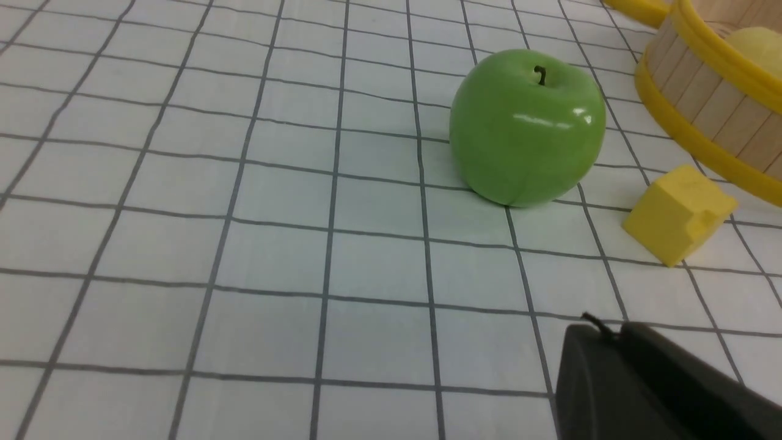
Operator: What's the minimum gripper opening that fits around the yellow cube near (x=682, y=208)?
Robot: It's about 4.8 centimetres across.
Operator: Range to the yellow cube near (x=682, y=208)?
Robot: 28.0 centimetres, roughly.
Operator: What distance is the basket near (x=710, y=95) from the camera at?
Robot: It's roughly 35.8 centimetres from the lens.
